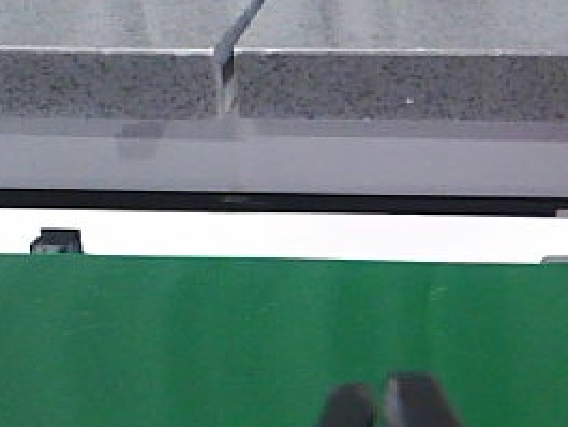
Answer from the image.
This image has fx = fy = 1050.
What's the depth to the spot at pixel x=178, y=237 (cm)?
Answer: approx. 56.8 cm
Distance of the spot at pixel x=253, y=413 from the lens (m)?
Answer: approx. 0.318 m
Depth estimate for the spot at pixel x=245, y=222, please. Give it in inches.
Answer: approx. 22.8 in
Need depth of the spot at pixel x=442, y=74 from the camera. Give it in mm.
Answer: approx. 528 mm
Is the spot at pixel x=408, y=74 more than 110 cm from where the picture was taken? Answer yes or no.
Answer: no
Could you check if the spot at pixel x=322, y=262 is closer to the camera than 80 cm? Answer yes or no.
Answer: yes
